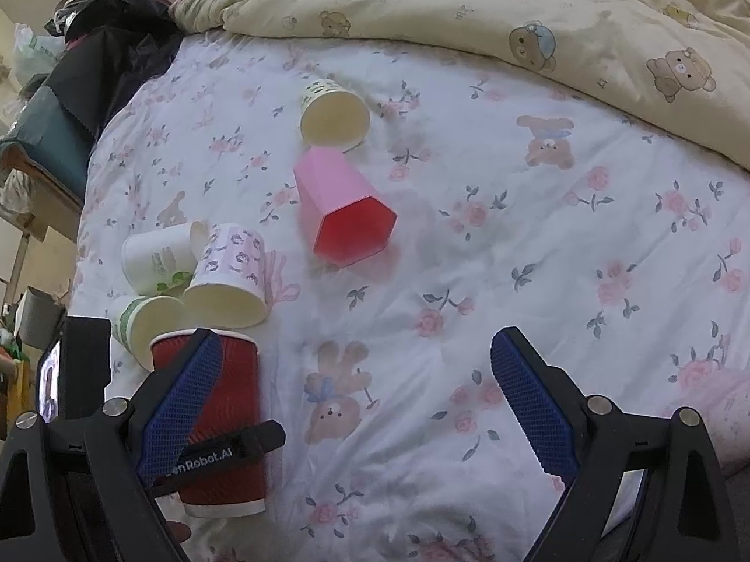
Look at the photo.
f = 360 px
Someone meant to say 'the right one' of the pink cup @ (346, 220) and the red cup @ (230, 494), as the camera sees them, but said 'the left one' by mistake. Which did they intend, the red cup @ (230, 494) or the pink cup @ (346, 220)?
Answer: the pink cup
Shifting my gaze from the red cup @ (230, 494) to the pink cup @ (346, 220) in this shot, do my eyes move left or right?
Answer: right
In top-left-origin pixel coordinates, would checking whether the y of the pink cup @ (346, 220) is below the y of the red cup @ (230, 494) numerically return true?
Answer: yes
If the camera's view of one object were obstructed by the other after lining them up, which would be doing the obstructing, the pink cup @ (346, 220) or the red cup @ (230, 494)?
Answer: the red cup
